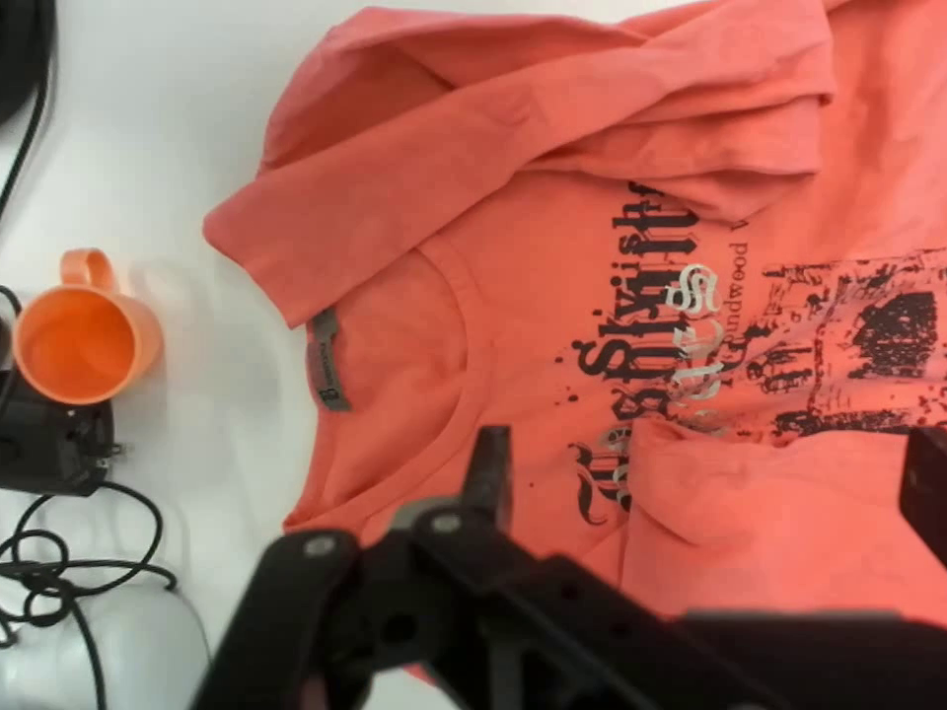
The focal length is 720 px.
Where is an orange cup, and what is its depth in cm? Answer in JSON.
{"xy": [84, 339], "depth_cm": 39.0}
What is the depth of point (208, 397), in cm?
40.2
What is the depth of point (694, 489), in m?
0.356
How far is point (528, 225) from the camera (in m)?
0.348
